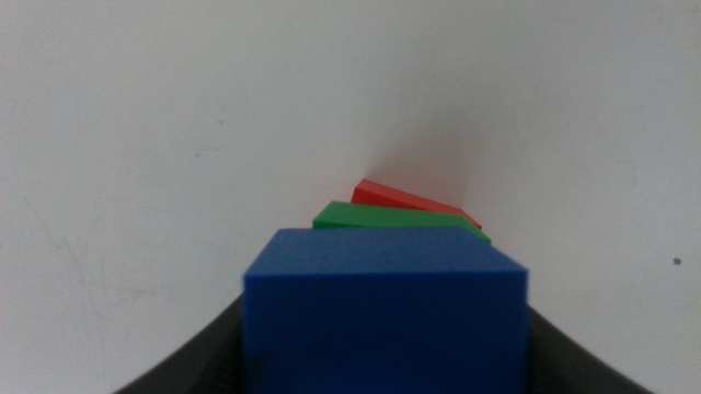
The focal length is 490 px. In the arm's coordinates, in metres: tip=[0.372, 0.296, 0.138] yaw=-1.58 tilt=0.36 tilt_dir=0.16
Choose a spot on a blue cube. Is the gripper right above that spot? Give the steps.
Blue cube: pixel (386, 308)
Going straight down, the gripper lands at: (373, 333)
Gap right in the image ~ 0.003 m
Gap up in the image ~ 0.011 m
Image right, in the arm's axes = (cos(yaw), sin(yaw)) = (cos(-1.58), sin(-1.58)) = (-0.009, -1.000)
Image up, in the arm's axes = (-sin(yaw), cos(yaw)) = (1.000, -0.009)
Move = gap right * image right + gap up * image up = 0.003 * (-0.009, -1.000) + 0.011 * (1.000, -0.009) = (0.011, -0.003) m
New position = tip + move = (0.372, 0.296) + (0.011, -0.003) = (0.383, 0.293) m
Distance to move = sqrt(0.011**2 + (-0.003)**2) = 0.011 m
Lined up (within 0.02 m)? 0.011 < 0.02, so yes
